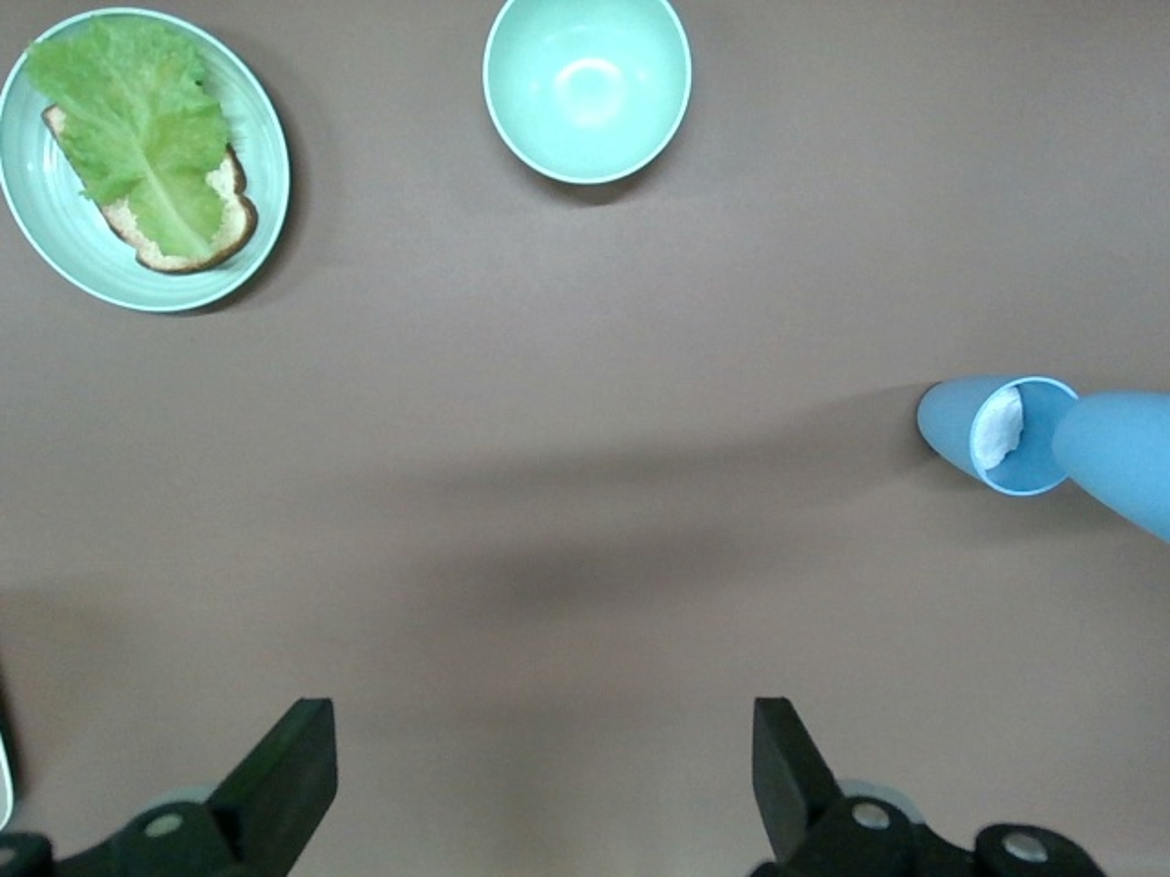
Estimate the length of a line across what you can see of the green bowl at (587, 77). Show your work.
Actual span ≈ 13.2 cm
Opposite edges: (485, 92), (688, 92)
Span in pixels = 688 - 485 = 203 px
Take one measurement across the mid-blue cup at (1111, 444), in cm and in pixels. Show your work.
Actual span ≈ 7.2 cm
Opposite edges: (1111, 391), (1111, 508)
Span in pixels = 508 - 391 = 117 px
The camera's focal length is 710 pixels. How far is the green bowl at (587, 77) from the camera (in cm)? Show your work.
Depth = focal length × actual span / span in pixels = 710 × 13.2 / 203 = 46.2 cm
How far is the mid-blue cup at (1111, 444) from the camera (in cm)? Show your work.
Depth = focal length × actual span / span in pixels = 710 × 7.2 / 117 = 43.7 cm
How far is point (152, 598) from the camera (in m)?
0.566
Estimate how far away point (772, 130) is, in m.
0.505
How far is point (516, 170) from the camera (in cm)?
50.8
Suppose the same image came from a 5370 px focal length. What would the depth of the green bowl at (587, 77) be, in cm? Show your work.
Depth = focal length × actual span / span in pixels = 5370 × 13.2 / 203 = 349.2 cm
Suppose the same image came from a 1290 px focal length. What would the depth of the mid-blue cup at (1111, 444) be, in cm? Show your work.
Depth = focal length × actual span / span in pixels = 1290 × 7.2 / 117 = 79.4 cm
